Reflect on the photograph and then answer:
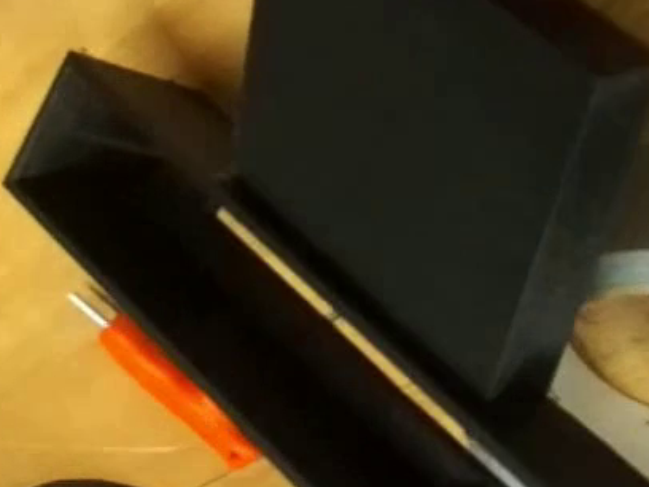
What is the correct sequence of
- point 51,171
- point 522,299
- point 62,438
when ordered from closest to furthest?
point 522,299 → point 51,171 → point 62,438

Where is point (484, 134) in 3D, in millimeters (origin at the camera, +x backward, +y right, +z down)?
(-198, 27, -18)

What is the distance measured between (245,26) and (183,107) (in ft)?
0.084

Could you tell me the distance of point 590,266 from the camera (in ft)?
0.678

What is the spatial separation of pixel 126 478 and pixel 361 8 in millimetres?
253

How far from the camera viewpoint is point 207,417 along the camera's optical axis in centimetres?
36.2

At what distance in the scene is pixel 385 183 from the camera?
0.722 feet

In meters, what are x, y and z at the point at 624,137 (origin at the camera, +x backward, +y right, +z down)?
(-0.188, 0.048, -0.018)

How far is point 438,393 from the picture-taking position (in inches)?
8.59

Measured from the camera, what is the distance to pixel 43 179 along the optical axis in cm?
29.3

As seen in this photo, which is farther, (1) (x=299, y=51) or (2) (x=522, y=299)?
(1) (x=299, y=51)

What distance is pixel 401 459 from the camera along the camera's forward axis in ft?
0.793

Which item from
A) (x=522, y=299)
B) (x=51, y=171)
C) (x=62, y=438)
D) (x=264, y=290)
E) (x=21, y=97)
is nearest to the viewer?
(x=522, y=299)

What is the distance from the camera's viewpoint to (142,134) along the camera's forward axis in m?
0.282

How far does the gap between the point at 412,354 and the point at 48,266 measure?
7.10 inches

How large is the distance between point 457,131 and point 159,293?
0.311 feet

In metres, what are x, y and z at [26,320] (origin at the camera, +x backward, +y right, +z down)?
(-0.395, -0.090, 0.025)

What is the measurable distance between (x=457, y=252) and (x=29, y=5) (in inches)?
6.21

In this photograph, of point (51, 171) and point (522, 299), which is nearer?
point (522, 299)

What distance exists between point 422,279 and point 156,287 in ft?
0.247

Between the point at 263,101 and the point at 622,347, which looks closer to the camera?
the point at 263,101

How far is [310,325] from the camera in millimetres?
260

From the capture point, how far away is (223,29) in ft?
0.994
